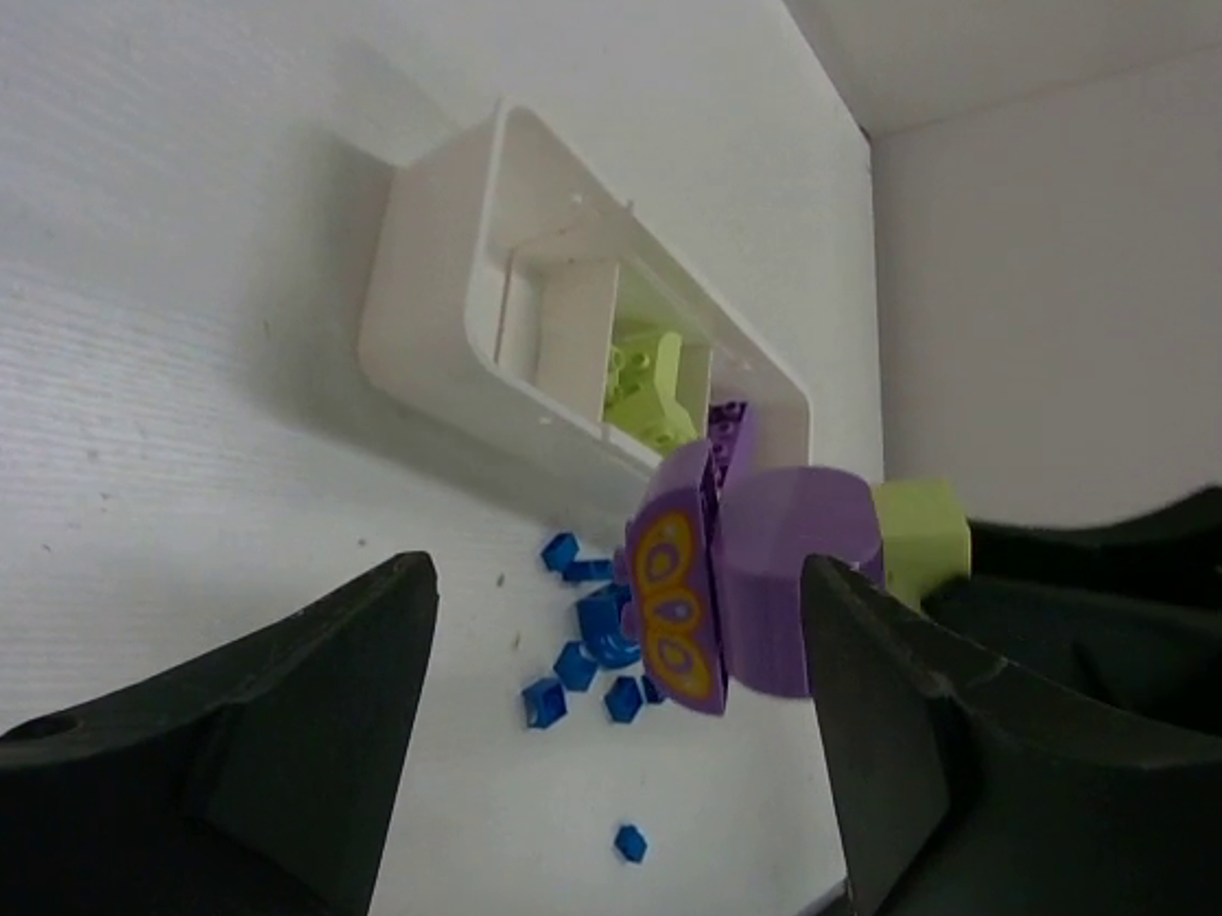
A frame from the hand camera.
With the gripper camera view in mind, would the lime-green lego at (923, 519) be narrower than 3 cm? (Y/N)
Y
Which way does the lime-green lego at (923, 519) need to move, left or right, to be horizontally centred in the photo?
left
